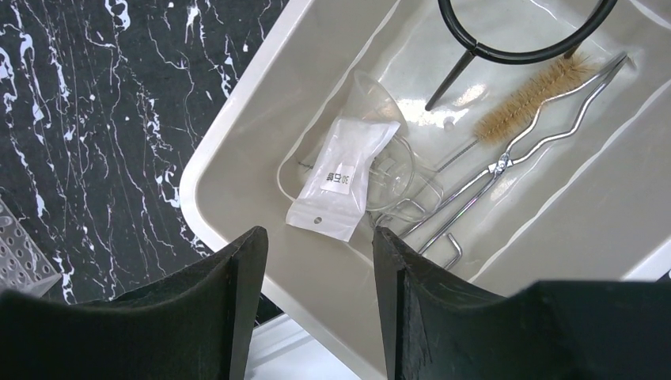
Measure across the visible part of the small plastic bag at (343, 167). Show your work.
Actual size ≈ 9.1 cm
Endpoints: (317, 232), (363, 120)
Apparent size = √((363 − 317)² + (232 − 120)²) = 121 px
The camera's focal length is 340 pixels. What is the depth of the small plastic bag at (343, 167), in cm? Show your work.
Depth = focal length × actual size / apparent size = 340 × 9.1 / 121 = 25.6 cm
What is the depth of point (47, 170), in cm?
40.1
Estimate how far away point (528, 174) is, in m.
0.281
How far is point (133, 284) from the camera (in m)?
0.399
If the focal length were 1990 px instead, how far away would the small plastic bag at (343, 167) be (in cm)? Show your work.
Depth = focal length × actual size / apparent size = 1990 × 9.1 / 121 = 149.7 cm
